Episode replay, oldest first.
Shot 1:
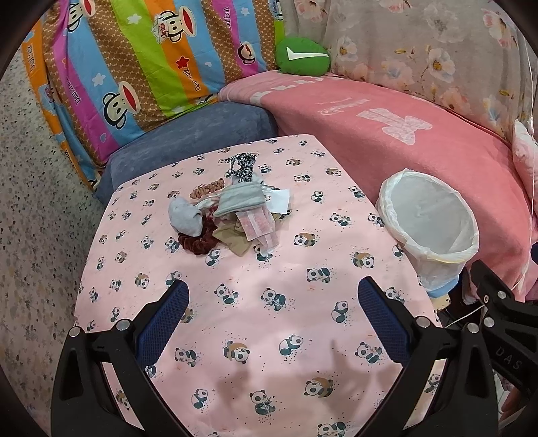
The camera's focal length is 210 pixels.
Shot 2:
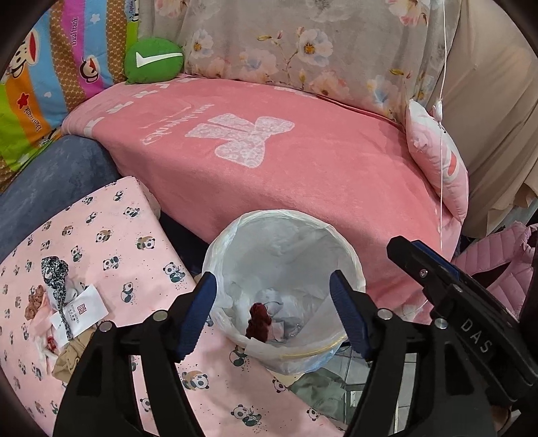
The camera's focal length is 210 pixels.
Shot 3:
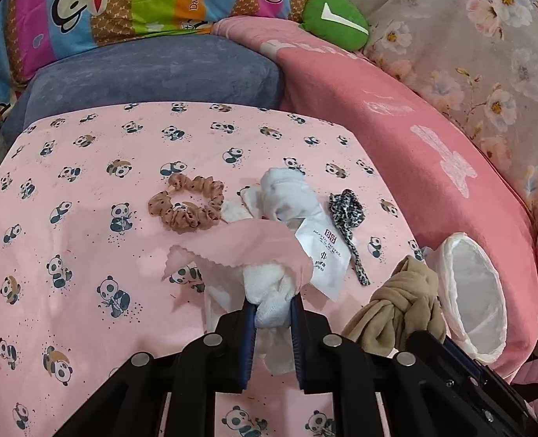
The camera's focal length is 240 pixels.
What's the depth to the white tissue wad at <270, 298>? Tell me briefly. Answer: 10.1 centimeters.
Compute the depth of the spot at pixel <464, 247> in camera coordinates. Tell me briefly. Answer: Around 35.8 centimeters.
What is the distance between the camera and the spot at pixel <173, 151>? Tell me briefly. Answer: Depth: 28.0 centimeters.
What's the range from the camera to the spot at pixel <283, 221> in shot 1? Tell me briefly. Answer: I'd estimate 36.2 centimeters.
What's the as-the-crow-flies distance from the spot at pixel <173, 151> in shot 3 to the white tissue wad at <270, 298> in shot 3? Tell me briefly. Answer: Around 24.8 centimeters, point to point.
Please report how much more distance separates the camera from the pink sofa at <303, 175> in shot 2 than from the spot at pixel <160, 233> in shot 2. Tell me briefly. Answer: Approximately 9.3 centimeters.
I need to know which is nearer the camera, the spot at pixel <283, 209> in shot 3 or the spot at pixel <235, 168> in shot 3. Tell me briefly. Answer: It looks like the spot at pixel <283, 209> in shot 3 is nearer.
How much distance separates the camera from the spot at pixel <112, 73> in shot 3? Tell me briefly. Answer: I'd estimate 37.5 centimeters.
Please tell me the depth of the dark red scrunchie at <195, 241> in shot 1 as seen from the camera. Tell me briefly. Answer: Depth: 32.4 centimeters.
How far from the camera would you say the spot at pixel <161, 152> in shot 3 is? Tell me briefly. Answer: Estimated at 27.4 centimeters.
